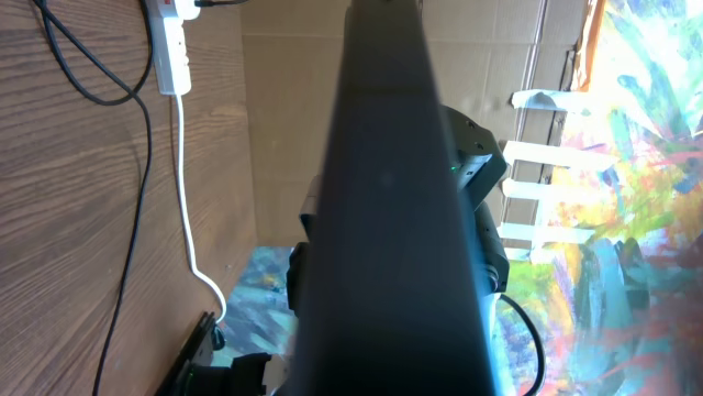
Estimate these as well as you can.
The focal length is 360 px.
**What's the distance from my viewpoint to point (613, 284)? Reply in plain English.**
115.4 centimeters from the camera.

**What's the distance from my viewpoint to point (162, 127)? Reply in plain English.**
52.0 centimeters from the camera.

**What's the distance from my viewpoint to point (522, 51)? Reply in plain English.**
92.1 centimeters from the camera.

**What's the distance from my viewpoint to point (567, 123)? Reply in plain English.**
98.5 centimeters from the camera.

